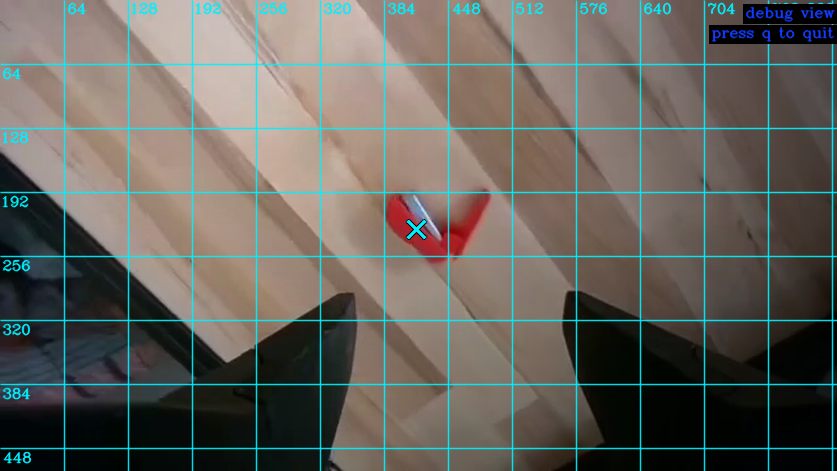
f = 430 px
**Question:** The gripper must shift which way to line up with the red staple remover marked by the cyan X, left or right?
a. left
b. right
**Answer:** a

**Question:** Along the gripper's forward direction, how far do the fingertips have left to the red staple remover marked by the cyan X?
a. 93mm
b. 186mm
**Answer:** a

